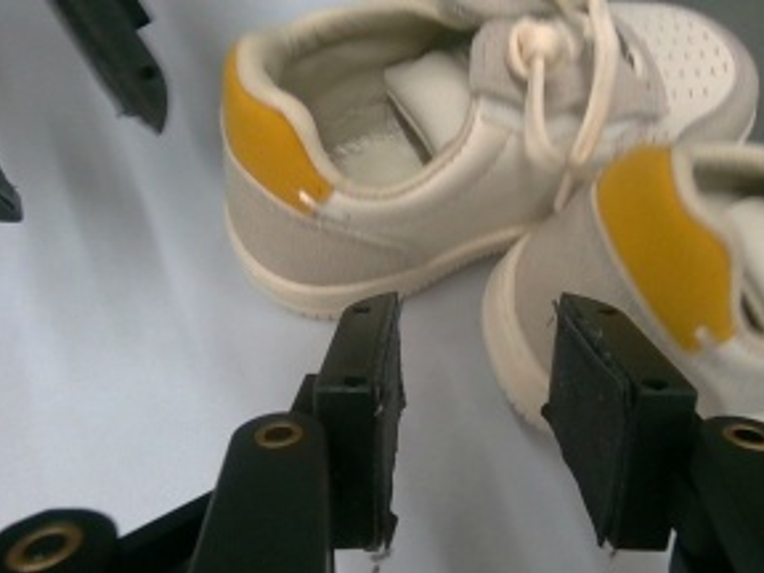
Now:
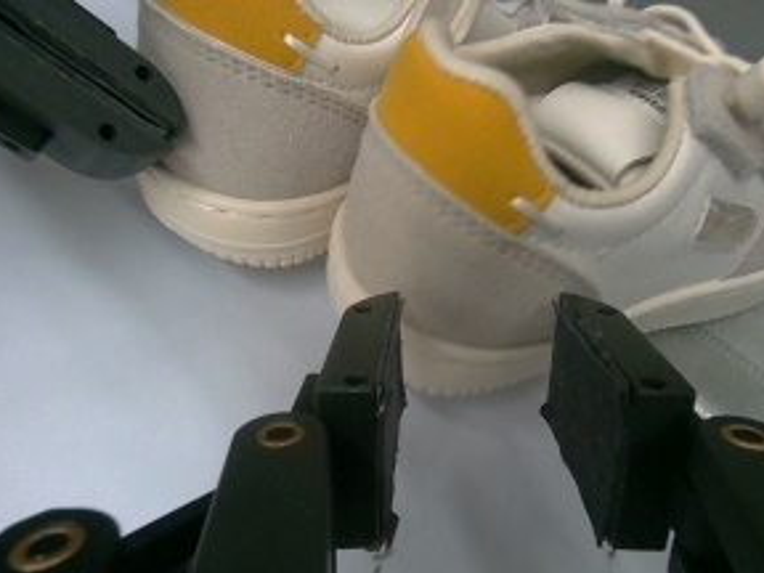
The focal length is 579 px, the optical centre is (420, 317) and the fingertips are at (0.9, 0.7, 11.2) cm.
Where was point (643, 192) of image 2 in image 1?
out of view
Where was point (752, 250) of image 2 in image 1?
out of view
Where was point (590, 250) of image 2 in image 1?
[739, 381]
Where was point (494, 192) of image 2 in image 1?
[686, 318]
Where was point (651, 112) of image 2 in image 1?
out of view
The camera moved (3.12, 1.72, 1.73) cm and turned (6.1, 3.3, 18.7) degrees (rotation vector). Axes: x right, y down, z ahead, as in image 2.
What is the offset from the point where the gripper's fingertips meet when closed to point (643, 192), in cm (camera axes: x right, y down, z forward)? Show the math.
In image 1: out of view, so can't triangulate
Estimated depth ≈ 10.3 cm
Right of the camera = (x - centre x) × depth / focal length = (643 - 420) × 10.3 / 579 = 4.0 cm
Down from the camera = (y - centre y) × depth / focal length = (192 - 317) × 10.3 / 579 = -2.2 cm
From the fingertips = (right, down, depth) - fingertips = (4.0, -2.2, 10.3) - (0.9, 0.7, 11.2) = (3.1, -2.9, -0.9) cm
Between the fingers? no
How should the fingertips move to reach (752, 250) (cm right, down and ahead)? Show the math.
In image 1: out of view, so can't triangulate
Estimated depth ≈ 13.7 cm
Right of the camera = (x - centre x) × depth / focal length = (752 - 420) × 13.7 / 579 = 7.9 cm
Down from the camera = (y - centre y) × depth / focal length = (250 - 317) × 13.7 / 579 = -1.6 cm
From the fingertips = (right, down, depth) - fingertips = (7.9, -1.6, 13.7) - (0.9, 0.7, 11.2) = (7.0, -2.3, 2.5) cm
Between the fingers? no
